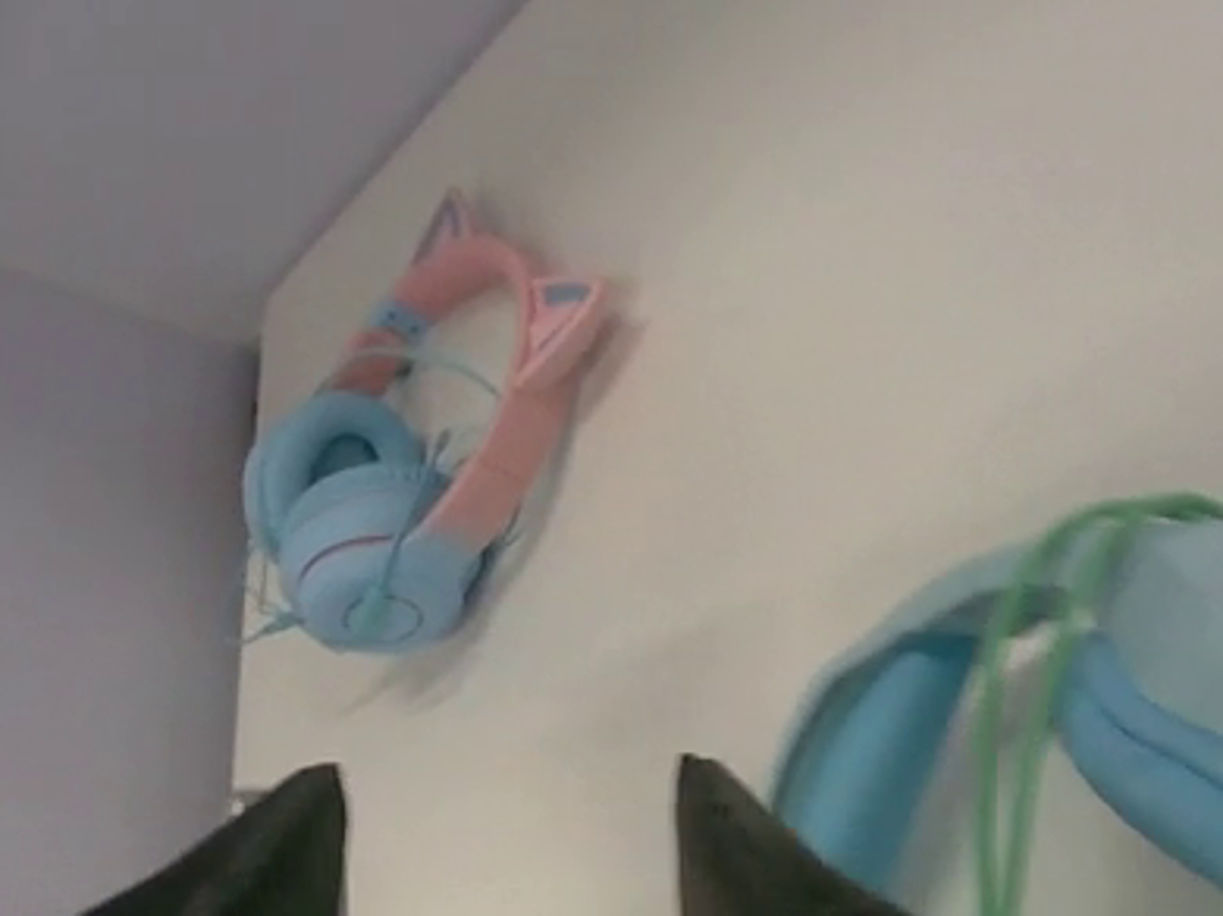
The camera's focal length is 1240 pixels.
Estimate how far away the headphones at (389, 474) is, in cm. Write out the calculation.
Actual span ~ 18.1 cm
Endpoints: (304, 629), (516, 248)
Span in the image = sqrt((516 - 304)**2 + (629 - 248)**2) = 436 px
Depth = focal length * actual span / span in the image = 1240 * 18.1 / 436 = 51.5 cm
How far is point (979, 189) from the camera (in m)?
0.351
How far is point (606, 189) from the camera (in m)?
0.512
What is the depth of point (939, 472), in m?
0.344
